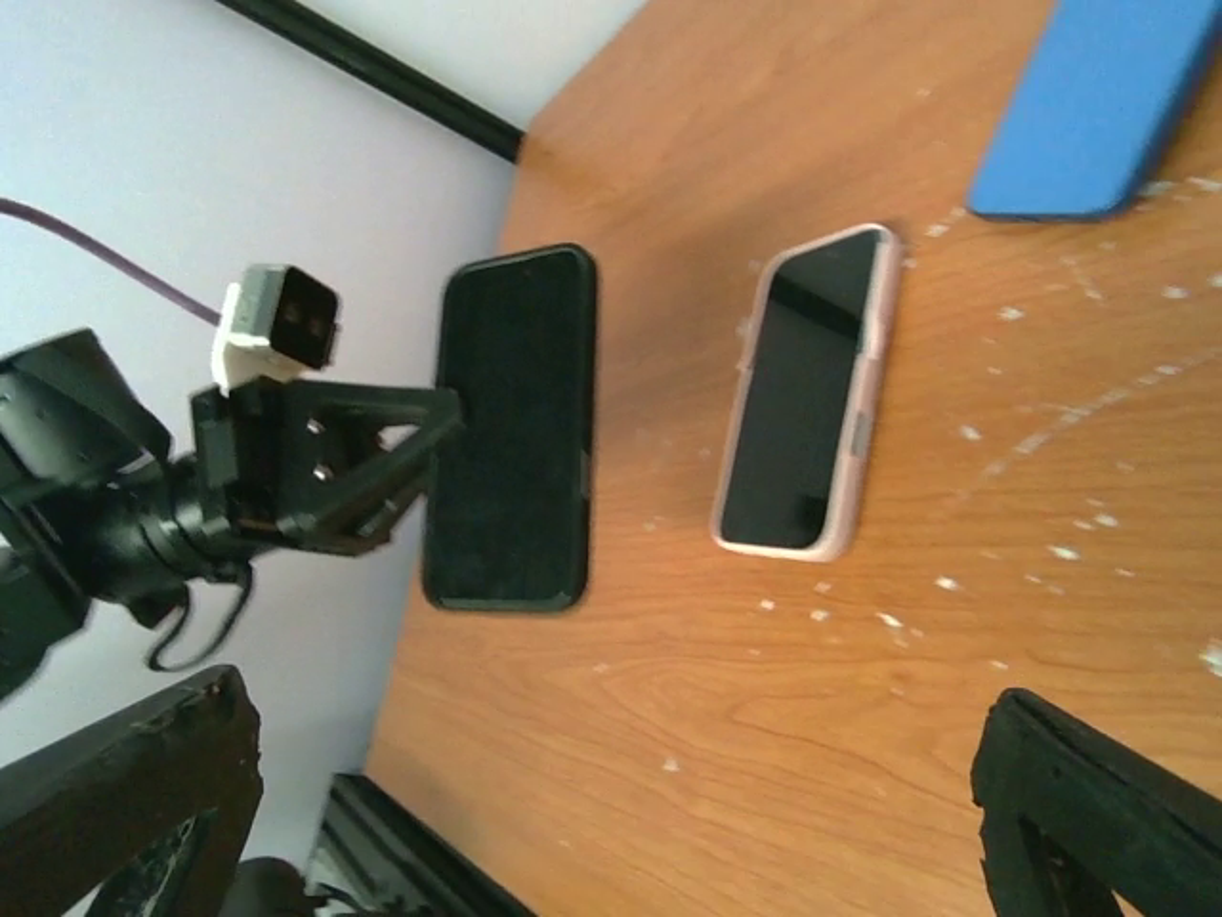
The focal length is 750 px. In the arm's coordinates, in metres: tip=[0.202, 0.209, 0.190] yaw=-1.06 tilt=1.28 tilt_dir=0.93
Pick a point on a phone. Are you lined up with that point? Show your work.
Phone: pixel (825, 297)
Spot straight below the gripper: (1217, 823)
Gap right in the image: about -0.065 m
Gap up in the image: about 0.221 m
Image right, in the arm's axes = (cos(yaw), sin(yaw)) = (cos(-1.06), sin(-1.06)) = (0.489, -0.872)
Image up, in the arm's axes = (-sin(yaw), cos(yaw)) = (0.872, 0.489)
Move = gap right * image right + gap up * image up = -0.065 * (0.489, -0.872) + 0.221 * (0.872, 0.489) = (0.161, 0.165) m
New position = tip + move = (0.202, 0.209) + (0.161, 0.165) = (0.363, 0.374) m
Distance to move = sqrt(0.161^2 + 0.165^2) = 0.231 m
Lined up (within 0.02 m)? 0.231 >= 0.02, so no
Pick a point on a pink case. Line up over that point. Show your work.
Pink case: pixel (884, 281)
Spot straight below the gripper: (1217, 823)
Gap right in the image: about -0.037 m
Gap up in the image: about 0.209 m
Image right, in the arm's axes = (cos(yaw), sin(yaw)) = (cos(-1.06), sin(-1.06)) = (0.489, -0.872)
Image up, in the arm's axes = (-sin(yaw), cos(yaw)) = (0.872, 0.489)
Move = gap right * image right + gap up * image up = -0.037 * (0.489, -0.872) + 0.209 * (0.872, 0.489) = (0.164, 0.134) m
New position = tip + move = (0.202, 0.209) + (0.164, 0.134) = (0.366, 0.343) m
Distance to move = sqrt(0.164^2 + 0.134^2) = 0.212 m
Lined up already (within 0.02 m)? 0.212 >= 0.02, so no
